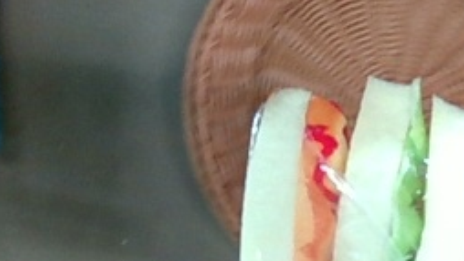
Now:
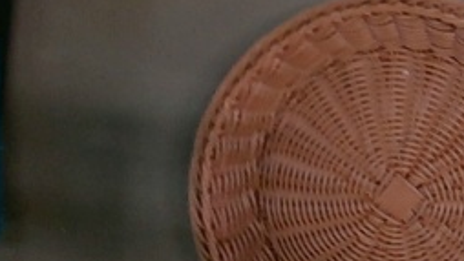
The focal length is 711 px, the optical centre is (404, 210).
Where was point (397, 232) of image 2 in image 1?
hidden
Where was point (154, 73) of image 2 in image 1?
out of view
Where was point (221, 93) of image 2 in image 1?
[215, 3]
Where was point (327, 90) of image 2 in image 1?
[322, 3]
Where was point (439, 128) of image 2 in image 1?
[435, 42]
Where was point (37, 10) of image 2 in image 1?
out of view
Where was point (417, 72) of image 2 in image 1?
out of view
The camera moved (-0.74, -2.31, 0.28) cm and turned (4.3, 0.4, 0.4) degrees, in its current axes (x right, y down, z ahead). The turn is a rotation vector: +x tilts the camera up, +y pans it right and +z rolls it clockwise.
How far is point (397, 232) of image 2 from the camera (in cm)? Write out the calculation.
Match in image 1: hidden, so can't triangulate
Depth ≈ 53.7 cm
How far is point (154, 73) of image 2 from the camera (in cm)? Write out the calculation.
Match in image 1: out of view, so can't triangulate
Depth ≈ 53.7 cm
